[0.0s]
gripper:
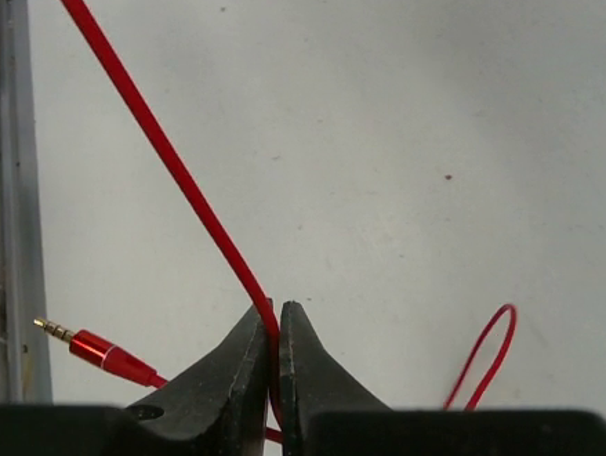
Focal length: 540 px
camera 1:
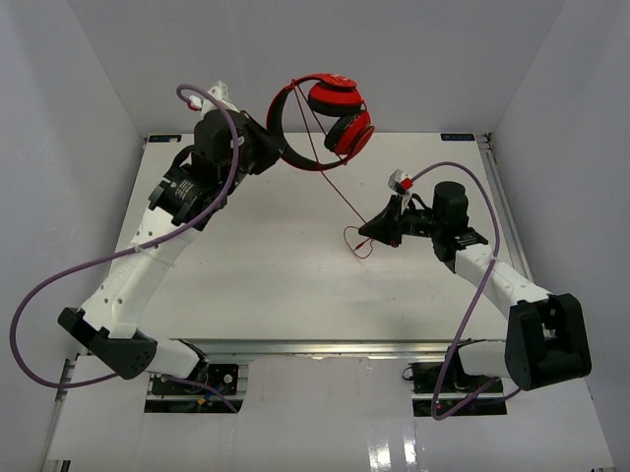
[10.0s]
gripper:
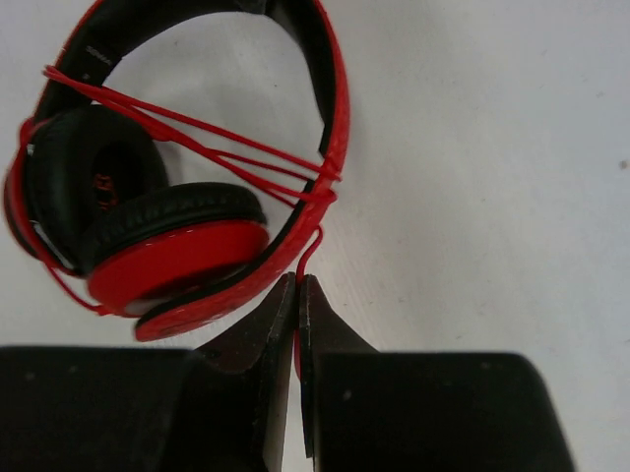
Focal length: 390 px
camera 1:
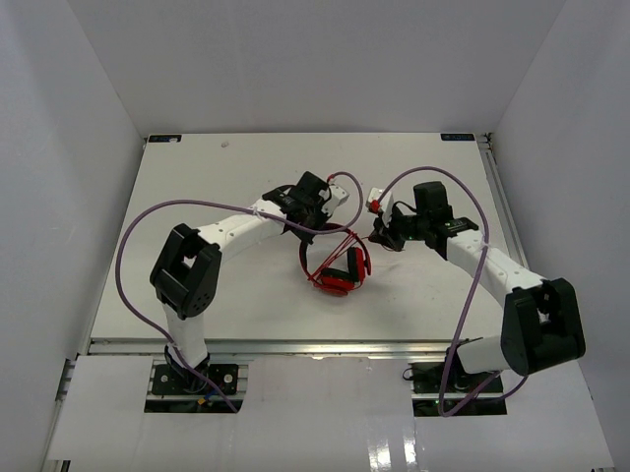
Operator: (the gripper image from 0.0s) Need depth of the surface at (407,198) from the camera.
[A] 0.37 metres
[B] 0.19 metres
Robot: A
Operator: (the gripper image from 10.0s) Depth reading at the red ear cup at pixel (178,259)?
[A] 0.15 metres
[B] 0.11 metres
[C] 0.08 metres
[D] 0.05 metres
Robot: A
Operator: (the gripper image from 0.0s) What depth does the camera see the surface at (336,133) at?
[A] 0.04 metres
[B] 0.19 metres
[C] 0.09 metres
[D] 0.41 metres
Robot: D
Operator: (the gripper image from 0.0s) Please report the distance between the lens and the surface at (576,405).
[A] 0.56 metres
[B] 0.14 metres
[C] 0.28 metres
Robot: C
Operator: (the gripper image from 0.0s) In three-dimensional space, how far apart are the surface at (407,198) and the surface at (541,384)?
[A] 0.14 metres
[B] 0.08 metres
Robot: A
